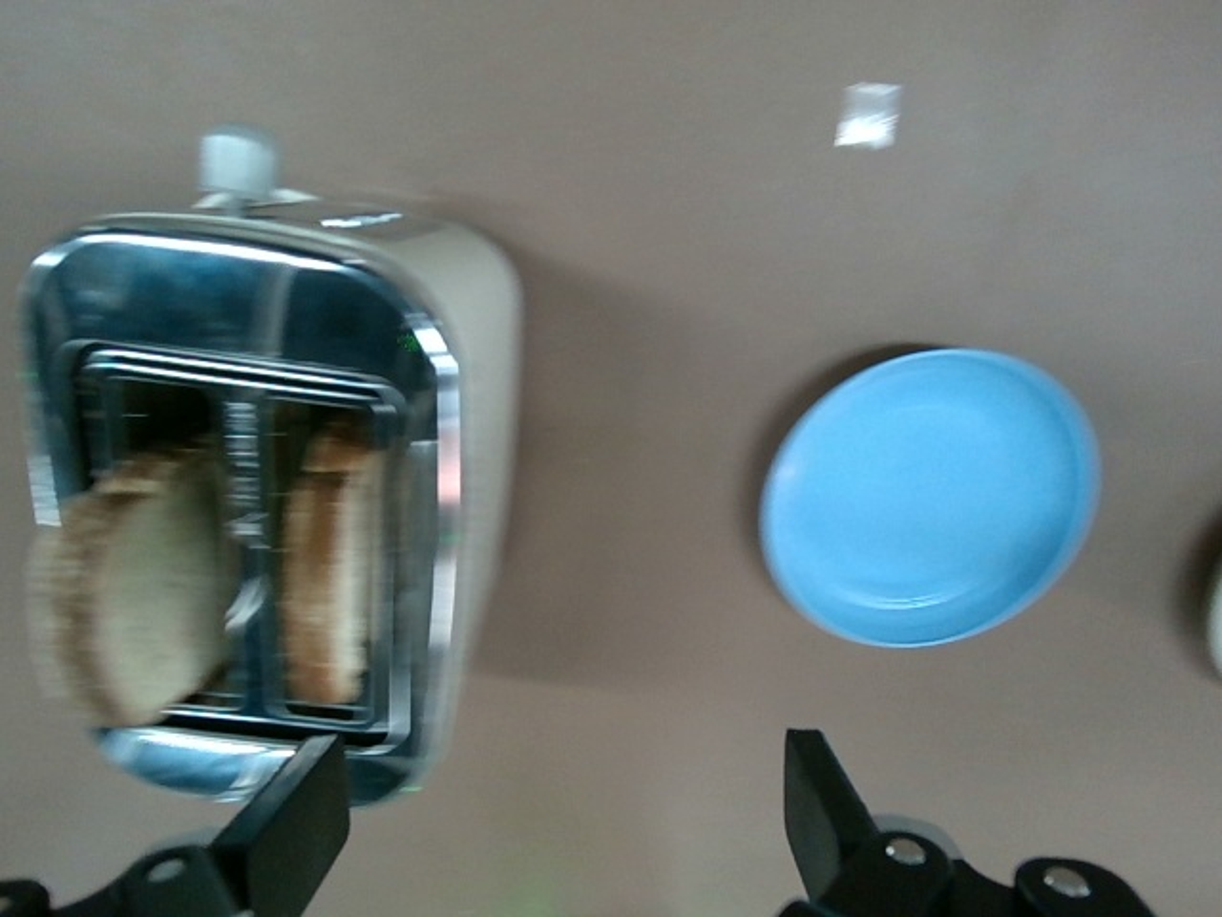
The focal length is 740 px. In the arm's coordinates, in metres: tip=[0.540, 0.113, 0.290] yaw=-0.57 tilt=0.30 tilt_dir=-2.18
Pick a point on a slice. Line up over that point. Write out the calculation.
Slice: pixel (128, 583)
Spot straight below the gripper: (603, 381)
Error right in the image ≈ -0.157 m
Error up in the image ≈ -0.008 m
Image right, in the arm's axes = (cos(yaw), sin(yaw)) = (cos(-0.57), sin(-0.57)) = (0.842, -0.540)
Image up, in the arm's axes = (-sin(yaw), cos(yaw)) = (0.540, 0.842)
Move = error right × image right + error up × image up = -0.157 × (0.842, -0.540) + (-0.008) × (0.540, 0.842) = (-0.137, 0.078) m
New position = tip + move = (0.540, 0.113) + (-0.137, 0.078) = (0.403, 0.191) m
Distance to move = √((-0.137)² + 0.078²) = 0.158 m
Lined up before moving (within 0.02 m)? 0.158 ≥ 0.02, so no
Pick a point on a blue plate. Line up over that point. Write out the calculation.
Blue plate: pixel (930, 495)
Spot straight below the gripper: (603, 381)
Error right in the image ≈ 0.203 m
Error up in the image ≈ -0.076 m
Image right, in the arm's axes = (cos(yaw), sin(yaw)) = (cos(-0.57), sin(-0.57)) = (0.842, -0.540)
Image up, in the arm's axes = (-sin(yaw), cos(yaw)) = (0.540, 0.842)
Move = error right × image right + error up × image up = 0.203 × (0.842, -0.540) + (-0.076) × (0.540, 0.842) = (0.130, -0.174) m
New position = tip + move = (0.540, 0.113) + (0.130, -0.174) = (0.670, -0.061) m
Distance to move = √(0.130² + (-0.174)²) = 0.217 m
Lined up before moving (within 0.02 m)? 0.217 ≥ 0.02, so no
